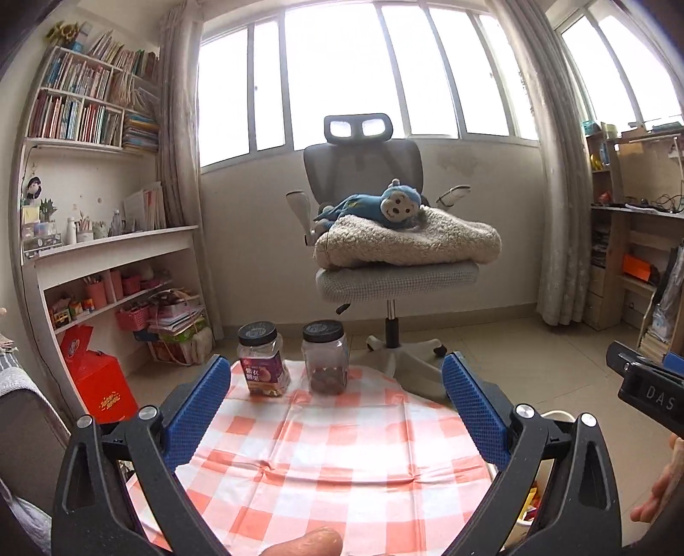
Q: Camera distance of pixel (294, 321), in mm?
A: 1524 mm
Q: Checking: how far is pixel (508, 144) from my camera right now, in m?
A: 1.147 m
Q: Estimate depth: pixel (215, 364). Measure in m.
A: 0.097 m
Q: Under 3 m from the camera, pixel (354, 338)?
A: yep
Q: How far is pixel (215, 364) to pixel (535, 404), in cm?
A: 103.9 cm
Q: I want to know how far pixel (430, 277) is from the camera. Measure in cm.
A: 64.8 cm
